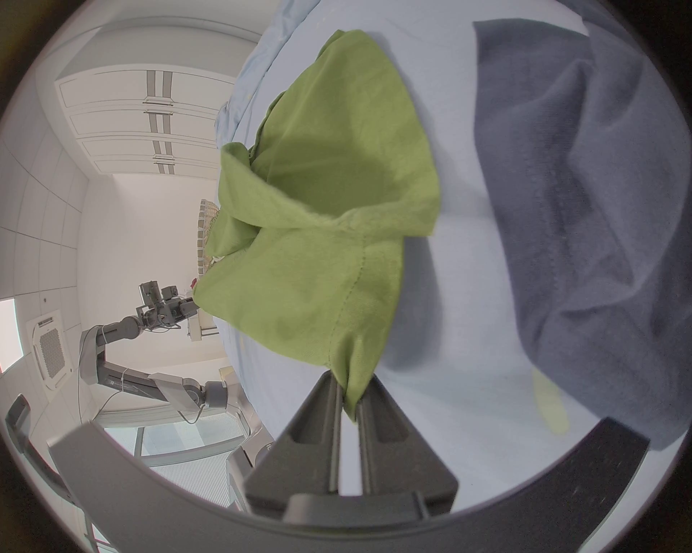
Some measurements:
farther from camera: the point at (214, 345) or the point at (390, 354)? The point at (214, 345)
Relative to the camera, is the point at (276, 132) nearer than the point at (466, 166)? No
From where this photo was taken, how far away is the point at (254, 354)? Around 26.3 centimetres
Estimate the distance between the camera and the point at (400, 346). Around 7.7 centimetres
